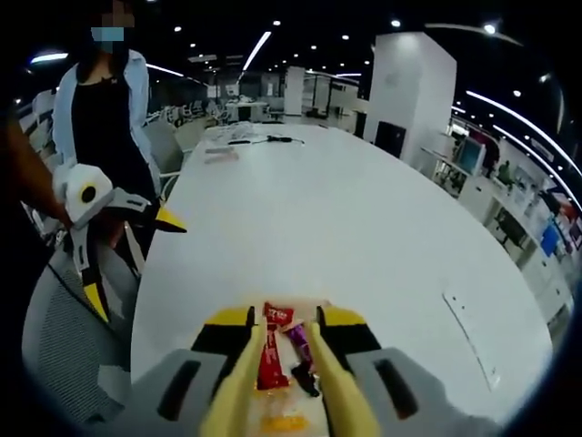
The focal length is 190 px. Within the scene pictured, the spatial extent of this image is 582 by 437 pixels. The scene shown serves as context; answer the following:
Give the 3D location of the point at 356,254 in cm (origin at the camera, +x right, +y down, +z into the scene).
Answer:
(14.0, 6.4, 37.0)

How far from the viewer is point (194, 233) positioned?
14.96 inches

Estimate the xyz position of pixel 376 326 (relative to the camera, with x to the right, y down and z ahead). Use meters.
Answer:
(0.139, 0.162, 0.245)

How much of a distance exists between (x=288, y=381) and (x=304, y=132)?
1.39 metres

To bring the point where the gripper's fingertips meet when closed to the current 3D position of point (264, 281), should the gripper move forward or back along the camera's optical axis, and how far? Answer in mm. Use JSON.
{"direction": "forward", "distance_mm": 180}

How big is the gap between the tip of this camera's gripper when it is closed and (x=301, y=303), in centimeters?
13.5

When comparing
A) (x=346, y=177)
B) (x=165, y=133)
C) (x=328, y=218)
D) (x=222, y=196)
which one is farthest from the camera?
(x=165, y=133)

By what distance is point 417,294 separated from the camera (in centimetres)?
28.9

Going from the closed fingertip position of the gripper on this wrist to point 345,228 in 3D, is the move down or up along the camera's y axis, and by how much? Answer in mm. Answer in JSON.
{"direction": "up", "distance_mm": 42}

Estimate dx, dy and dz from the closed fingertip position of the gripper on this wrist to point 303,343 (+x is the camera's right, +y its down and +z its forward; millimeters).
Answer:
(8, 96, 78)

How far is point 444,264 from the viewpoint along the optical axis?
348 millimetres

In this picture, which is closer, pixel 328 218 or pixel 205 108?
pixel 328 218

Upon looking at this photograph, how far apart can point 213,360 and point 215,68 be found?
6931 millimetres

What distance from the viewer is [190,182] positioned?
56.2cm

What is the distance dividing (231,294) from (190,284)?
3.00 inches

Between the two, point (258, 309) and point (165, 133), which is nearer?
point (258, 309)

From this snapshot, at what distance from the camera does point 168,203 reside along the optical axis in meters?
0.46

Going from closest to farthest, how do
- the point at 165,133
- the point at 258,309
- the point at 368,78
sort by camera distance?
the point at 258,309, the point at 165,133, the point at 368,78

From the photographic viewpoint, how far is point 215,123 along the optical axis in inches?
180.23

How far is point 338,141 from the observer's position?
1.14 meters

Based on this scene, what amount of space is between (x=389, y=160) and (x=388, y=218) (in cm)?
66.8

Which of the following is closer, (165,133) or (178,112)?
(165,133)

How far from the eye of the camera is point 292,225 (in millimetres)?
429

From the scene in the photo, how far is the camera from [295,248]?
1.229 ft

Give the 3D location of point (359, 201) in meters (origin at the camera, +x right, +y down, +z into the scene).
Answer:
(0.213, -0.063, 0.537)

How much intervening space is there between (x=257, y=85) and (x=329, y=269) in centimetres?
638.2

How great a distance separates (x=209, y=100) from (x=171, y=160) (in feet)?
16.60
